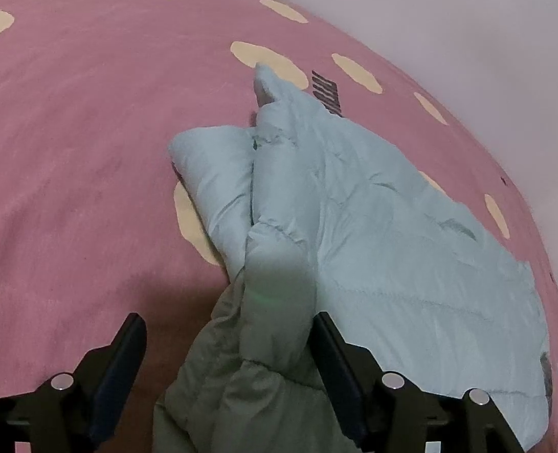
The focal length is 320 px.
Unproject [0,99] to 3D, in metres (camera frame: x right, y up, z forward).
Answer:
(-0.181, 0.091, 0.135)

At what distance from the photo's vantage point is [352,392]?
7.4 centimetres

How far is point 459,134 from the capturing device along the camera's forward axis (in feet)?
2.215

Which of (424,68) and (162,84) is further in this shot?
(424,68)

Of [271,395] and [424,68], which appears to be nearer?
[271,395]

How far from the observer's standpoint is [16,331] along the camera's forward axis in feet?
0.278

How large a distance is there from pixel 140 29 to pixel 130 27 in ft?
0.040

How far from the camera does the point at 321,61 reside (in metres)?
0.427

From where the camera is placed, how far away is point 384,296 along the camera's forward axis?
0.168 m

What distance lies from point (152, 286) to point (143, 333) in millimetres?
38

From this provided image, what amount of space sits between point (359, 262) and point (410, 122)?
40.9cm

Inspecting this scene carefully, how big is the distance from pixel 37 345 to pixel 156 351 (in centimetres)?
5.1

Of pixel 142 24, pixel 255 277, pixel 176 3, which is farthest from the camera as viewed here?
pixel 176 3

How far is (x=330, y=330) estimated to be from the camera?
0.329ft

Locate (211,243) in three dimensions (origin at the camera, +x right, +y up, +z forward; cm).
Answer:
(-3.5, -0.9, 16.0)

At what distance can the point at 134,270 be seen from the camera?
5.10 inches

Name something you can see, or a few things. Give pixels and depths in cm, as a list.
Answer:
- dotted pink sheet (25, 166): 12.4 cm
- quilted jacket (357, 228): 18.6 cm

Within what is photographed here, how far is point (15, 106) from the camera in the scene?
0.140m
